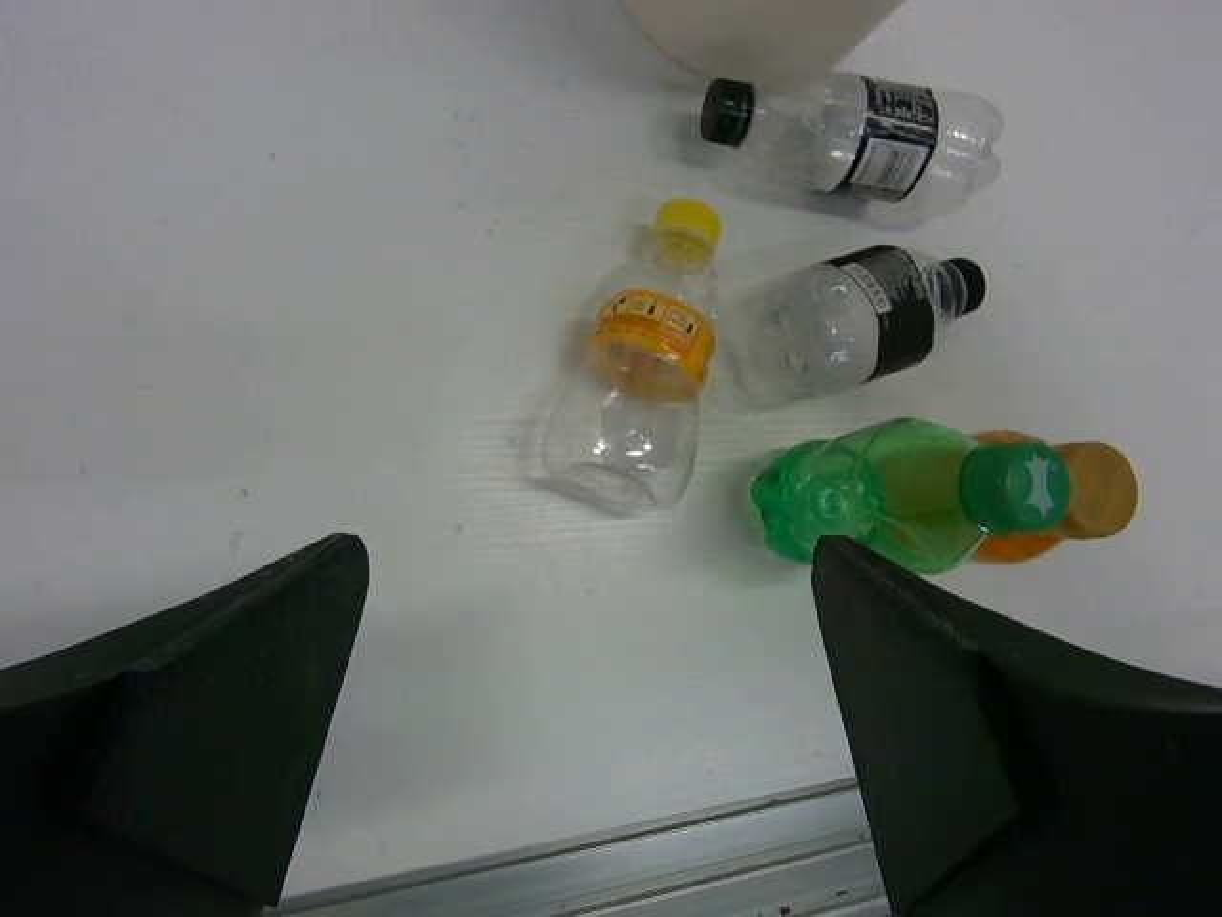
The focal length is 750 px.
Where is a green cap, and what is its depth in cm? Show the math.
Location: (1012, 482)
Edges: (1011, 443), (1017, 532)
Apparent size = sqrt((1017 - 1011)^2 + (532 - 443)^2) = 89 px
True size ≈ 2.9 cm
Distance = focal length * true size / apparent size = 750 * 2.9 / 89 = 24.4 cm
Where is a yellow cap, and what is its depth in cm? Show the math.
Location: (690, 214)
Edges: (660, 209), (719, 230)
Apparent size = sqrt((719 - 660)^2 + (230 - 209)^2) = 63 px
True size ≈ 3.0 cm
Distance = focal length * true size / apparent size = 750 * 3.0 / 63 = 35.7 cm
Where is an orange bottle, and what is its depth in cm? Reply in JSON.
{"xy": [1100, 472], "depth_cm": 29.2}
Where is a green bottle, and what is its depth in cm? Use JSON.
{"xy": [909, 488], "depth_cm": 27.4}
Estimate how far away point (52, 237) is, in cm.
30.5
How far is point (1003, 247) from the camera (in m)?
0.439
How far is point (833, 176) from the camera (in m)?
0.373
